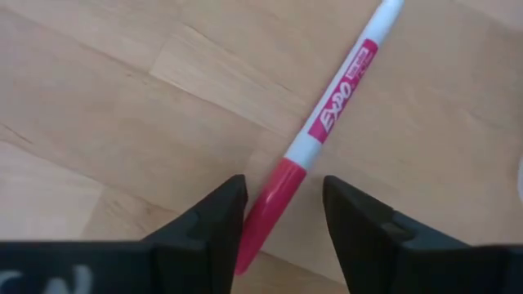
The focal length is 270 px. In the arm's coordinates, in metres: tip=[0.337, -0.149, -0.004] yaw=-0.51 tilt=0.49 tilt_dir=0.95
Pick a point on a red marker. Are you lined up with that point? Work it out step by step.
Red marker: at (322, 130)
Spot straight below the gripper: (285, 190)
Gap right in the picture ~ 0.014 m
Gap up in the picture ~ 0.025 m
Picture right, in the arm's axes = (cos(yaw), sin(yaw)) = (cos(-0.51), sin(-0.51)) = (0.873, -0.488)
Picture up, in the arm's axes = (-sin(yaw), cos(yaw)) = (0.488, 0.873)
Move = gap right * picture right + gap up * picture up = 0.014 * (0.873, -0.488) + 0.025 * (0.488, 0.873) = (0.024, 0.015) m
Target = tip + move = (0.337, -0.149) + (0.024, 0.015) = (0.361, -0.134) m
Length of the move = sqrt(0.024**2 + 0.015**2) = 0.028 m
Lined up (within 0.02 m)? 0.028 >= 0.02, so no
